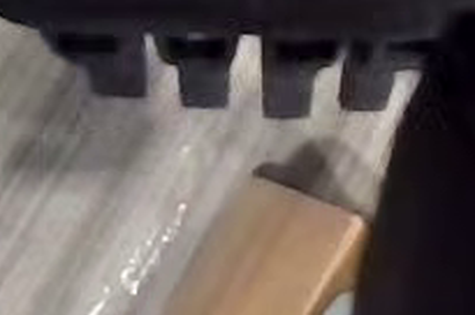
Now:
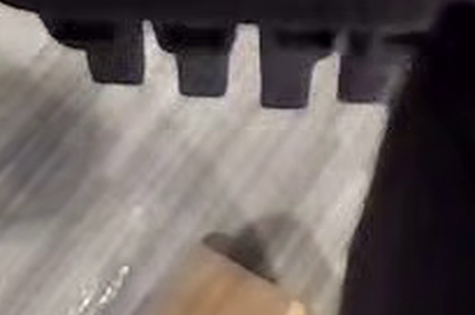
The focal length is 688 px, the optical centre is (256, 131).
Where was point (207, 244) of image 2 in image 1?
[259, 174]
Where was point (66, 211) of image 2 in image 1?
[117, 155]
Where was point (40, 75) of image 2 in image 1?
hidden
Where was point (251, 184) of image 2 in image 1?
hidden
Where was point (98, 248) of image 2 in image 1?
[153, 188]
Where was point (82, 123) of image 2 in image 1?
hidden
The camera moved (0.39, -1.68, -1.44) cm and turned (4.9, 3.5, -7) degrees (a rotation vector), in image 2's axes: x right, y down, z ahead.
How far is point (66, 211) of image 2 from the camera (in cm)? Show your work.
Match in image 1: (117, 155)
Lens distortion: small
With the camera's turn undone = (117, 155) rotated by (-4.9, -3.5, 7) degrees = (66, 195)
Parallax in y = 195 − 211 = -16 px
Pixels from centre = 195 − 131 = 64 px
Depth = (focal length × move down − pixels from centre × move ahead) / parallax = (688 × (-1.68) − 64 × (-1.44)) / (-16) = (-1155.84 − (-92.16)) / (-16) = -1063.68 / (-16) = 66.5 cm
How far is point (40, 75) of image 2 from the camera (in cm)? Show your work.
Match in image 1: hidden, so can't triangulate
Depth ≈ 63.4 cm
